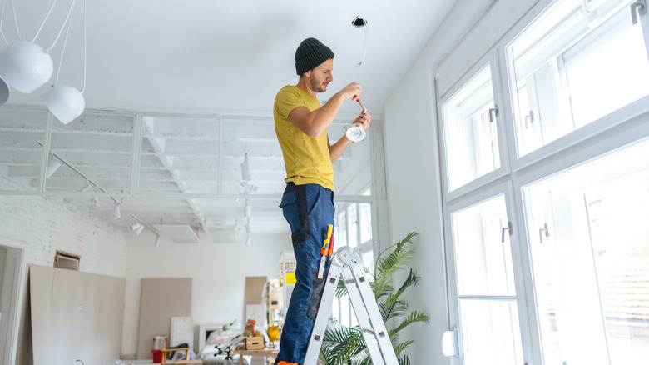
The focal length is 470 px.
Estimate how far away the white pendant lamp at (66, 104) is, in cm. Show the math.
Edges: (52, 86), (79, 116)
Physical size: about 19.1 cm
Size in the image = sqrt((79 - 52)^2 + (116 - 86)^2) = 40 px
Distance from the camera = focal length * physical size / size in the image = 470 * 19.1 / 40 = 224.4 cm
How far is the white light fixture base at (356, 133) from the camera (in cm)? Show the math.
Edges: (345, 133), (366, 133)
Physical size: about 10.6 cm
Size in the image = 366 - 345 = 21 px
Distance from the camera = focal length * physical size / size in the image = 470 * 10.6 / 21 = 237.2 cm
